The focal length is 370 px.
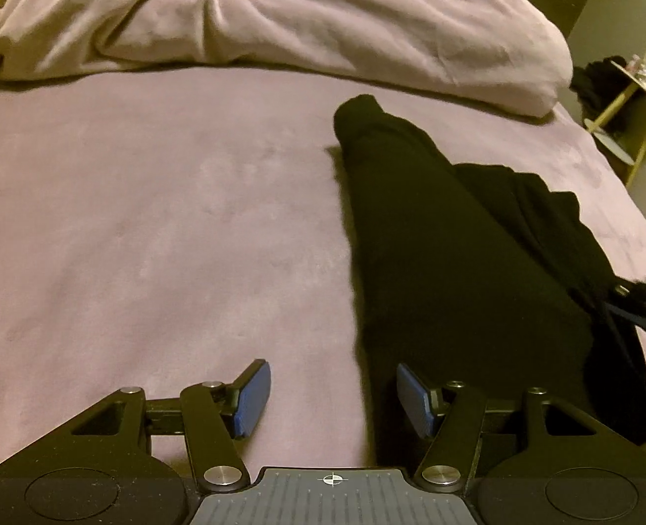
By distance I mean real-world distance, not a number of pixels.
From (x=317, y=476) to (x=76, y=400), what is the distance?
0.14 metres

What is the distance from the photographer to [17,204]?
0.20 m

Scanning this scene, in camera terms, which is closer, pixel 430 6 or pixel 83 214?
pixel 83 214

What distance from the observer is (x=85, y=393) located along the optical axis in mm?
141

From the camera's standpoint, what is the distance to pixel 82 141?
256 mm

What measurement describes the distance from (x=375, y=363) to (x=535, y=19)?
22.96 inches

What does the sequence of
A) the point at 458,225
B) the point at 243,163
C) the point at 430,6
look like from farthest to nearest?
the point at 430,6 → the point at 243,163 → the point at 458,225

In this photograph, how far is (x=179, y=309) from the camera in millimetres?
183

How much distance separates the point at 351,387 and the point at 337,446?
3.2 cm

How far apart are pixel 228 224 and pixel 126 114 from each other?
177mm

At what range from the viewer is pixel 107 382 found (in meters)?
0.15

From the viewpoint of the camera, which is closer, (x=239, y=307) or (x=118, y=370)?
(x=118, y=370)

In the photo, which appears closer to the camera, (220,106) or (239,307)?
(239,307)

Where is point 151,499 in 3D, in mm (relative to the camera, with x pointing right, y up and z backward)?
(-30, -40, -49)

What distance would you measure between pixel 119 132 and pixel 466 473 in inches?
12.97

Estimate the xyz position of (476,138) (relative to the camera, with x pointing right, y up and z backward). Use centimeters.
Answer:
(17.9, 14.7, -39.5)

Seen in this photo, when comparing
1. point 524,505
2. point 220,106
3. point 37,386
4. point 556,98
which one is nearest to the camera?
point 524,505

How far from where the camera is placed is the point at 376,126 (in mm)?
257

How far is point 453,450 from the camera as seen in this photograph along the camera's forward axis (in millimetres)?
68

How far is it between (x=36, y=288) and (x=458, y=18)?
1.808 feet

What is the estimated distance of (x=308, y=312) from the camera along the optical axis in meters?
0.20

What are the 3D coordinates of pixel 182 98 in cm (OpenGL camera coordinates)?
(-13.7, 16.2, -32.2)

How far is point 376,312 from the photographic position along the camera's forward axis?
0.579 feet
